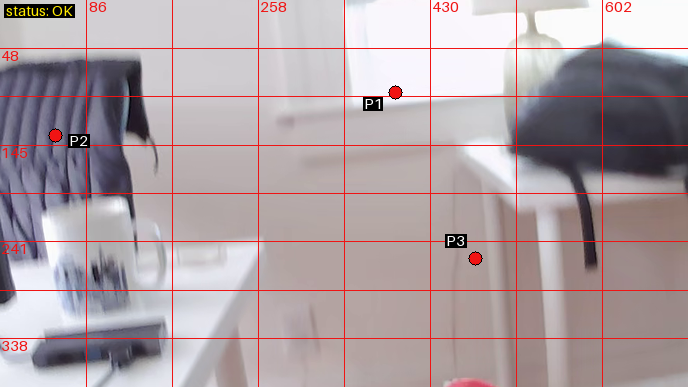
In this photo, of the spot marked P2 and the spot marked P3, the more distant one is the spot marked P3.
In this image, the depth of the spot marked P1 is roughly 1.84 meters.
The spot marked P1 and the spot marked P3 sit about 0.36 meters from each other.
